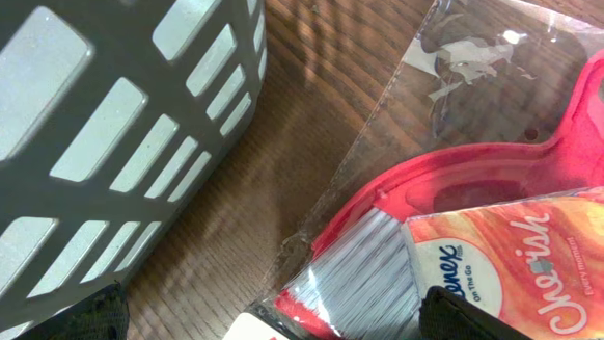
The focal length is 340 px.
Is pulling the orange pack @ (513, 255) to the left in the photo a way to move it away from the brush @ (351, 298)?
no

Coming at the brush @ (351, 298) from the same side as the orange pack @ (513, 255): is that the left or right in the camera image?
right

